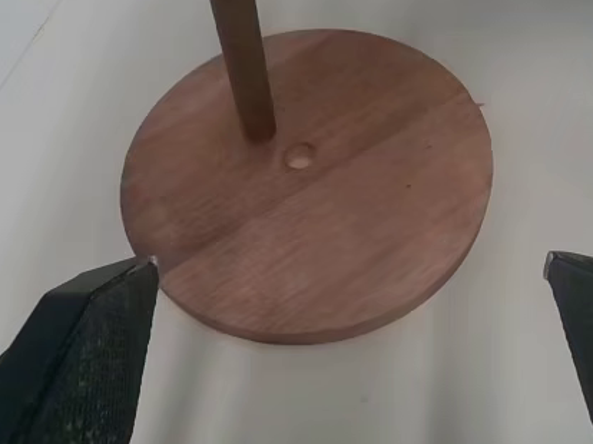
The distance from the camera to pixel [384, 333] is 7.3 in.
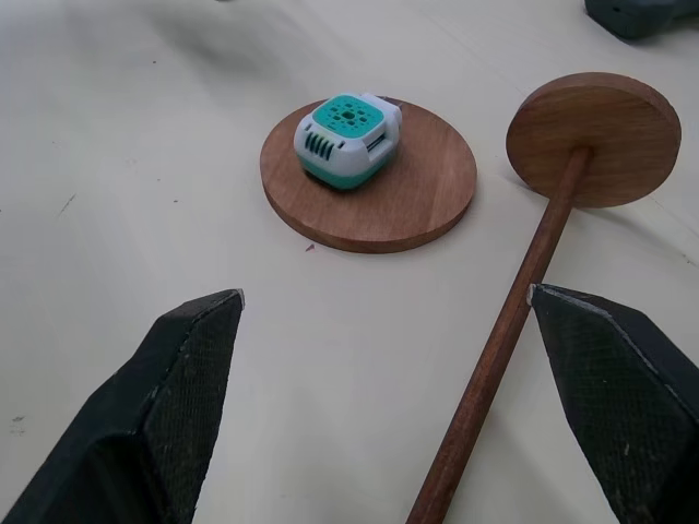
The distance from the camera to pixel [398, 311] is 8.9 in.
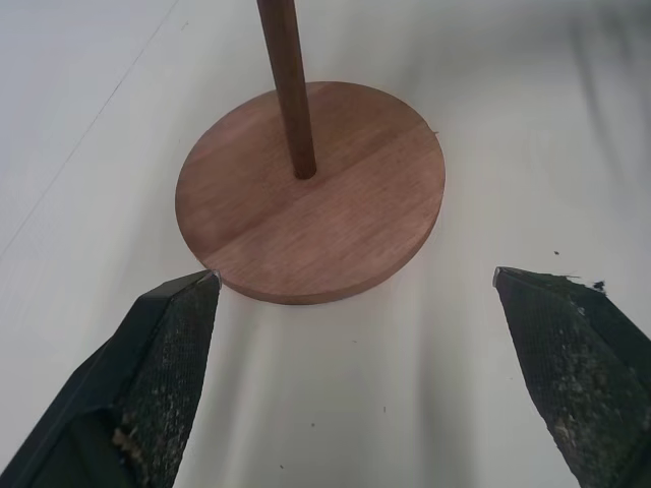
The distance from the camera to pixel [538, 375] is 3.3 in.
